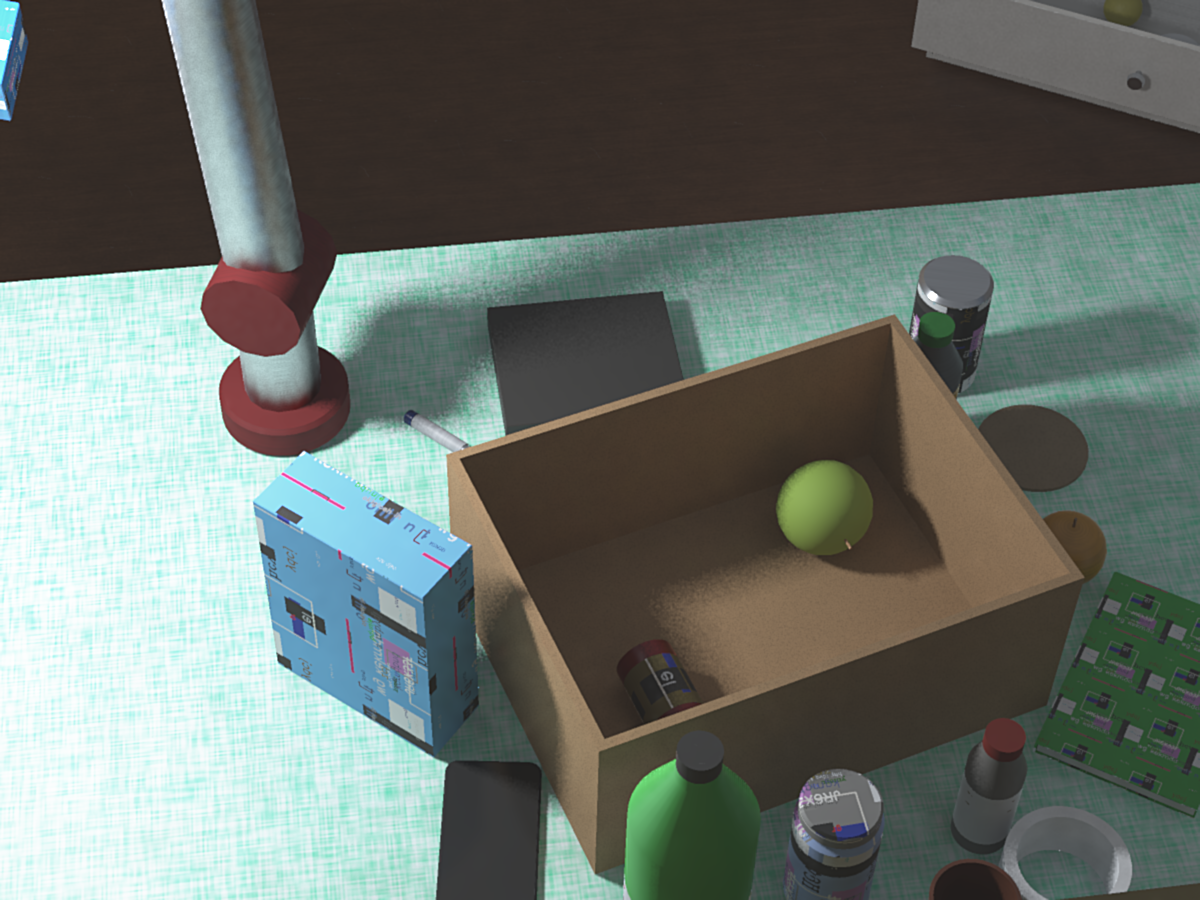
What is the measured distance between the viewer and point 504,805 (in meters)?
1.753

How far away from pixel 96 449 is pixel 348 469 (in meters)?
0.224

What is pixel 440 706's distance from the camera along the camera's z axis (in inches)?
69.01

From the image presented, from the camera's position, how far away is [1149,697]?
1.825 metres

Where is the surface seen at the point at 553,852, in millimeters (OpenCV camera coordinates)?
(-36, 309, 1736)

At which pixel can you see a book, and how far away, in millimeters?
[1134,697], 1825 millimeters

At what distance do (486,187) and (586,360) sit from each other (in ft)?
5.276

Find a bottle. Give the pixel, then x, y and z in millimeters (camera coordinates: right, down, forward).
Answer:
(990, 788), at (289, 251, 1673)

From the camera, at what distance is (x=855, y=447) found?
198.6 cm

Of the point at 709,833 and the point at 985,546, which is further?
the point at 985,546

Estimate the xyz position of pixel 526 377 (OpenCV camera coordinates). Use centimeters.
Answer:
(-6.6, -6.5, 202.5)

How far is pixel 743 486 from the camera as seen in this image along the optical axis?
1.958m

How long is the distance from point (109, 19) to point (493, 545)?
2.417m

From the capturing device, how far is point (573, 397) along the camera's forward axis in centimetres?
201.1

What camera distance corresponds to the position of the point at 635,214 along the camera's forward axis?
3.569 m

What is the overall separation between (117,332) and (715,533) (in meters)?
0.593

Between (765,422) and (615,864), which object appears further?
(765,422)

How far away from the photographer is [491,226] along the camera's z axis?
354.5 centimetres

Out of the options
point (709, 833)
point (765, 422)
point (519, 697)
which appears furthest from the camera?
point (765, 422)
